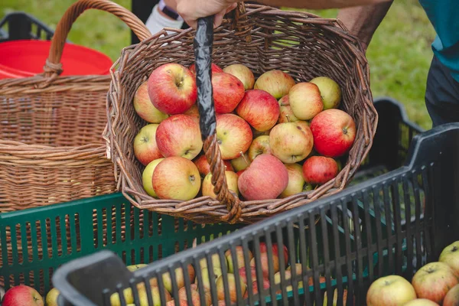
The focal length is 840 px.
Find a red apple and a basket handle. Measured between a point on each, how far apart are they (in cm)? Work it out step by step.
Red apple: at (172, 89), depth ≈ 127.6 cm
Basket handle: at (211, 117), depth ≈ 107.1 cm
Gap in the image plane ≈ 8.2 cm
Depth gap = 127.6 - 107.1 = 20.5 cm
Distance = √(gap in the image plane² + depth gap²) = √(8.2² + 20.5²) = 22.1 cm
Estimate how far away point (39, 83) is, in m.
1.680
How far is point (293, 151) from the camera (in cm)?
125.3
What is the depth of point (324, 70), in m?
1.395
